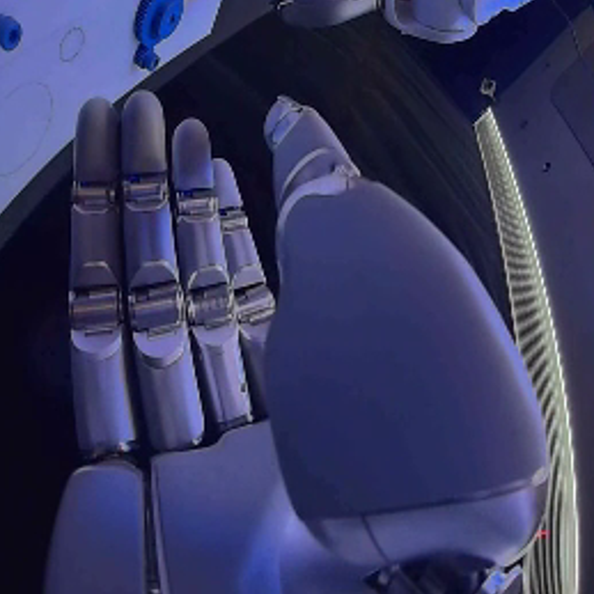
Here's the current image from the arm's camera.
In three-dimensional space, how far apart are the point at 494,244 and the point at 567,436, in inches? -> 42.3
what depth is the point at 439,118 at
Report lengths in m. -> 1.894
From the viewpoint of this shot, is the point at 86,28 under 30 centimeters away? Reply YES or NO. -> YES
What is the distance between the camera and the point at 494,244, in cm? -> 169.6
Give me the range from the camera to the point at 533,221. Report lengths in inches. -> 58.3
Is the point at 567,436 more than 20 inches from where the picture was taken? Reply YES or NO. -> YES
